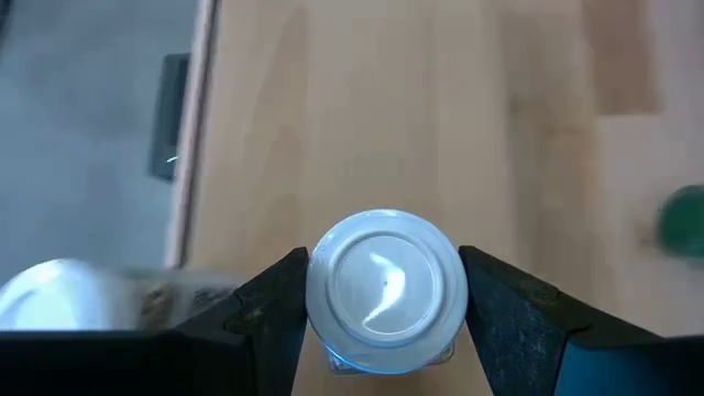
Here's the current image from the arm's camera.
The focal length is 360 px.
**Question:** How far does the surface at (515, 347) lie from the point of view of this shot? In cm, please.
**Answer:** about 7.3 centimetres

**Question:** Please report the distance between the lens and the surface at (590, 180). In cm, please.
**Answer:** about 24.4 centimetres

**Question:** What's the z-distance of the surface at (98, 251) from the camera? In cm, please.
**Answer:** about 116.8 centimetres

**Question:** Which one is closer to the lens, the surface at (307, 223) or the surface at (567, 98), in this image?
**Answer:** the surface at (307, 223)

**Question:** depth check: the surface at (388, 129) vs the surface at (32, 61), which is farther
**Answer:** the surface at (32, 61)

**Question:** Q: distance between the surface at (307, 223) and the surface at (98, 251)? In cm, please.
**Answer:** about 126.4 centimetres

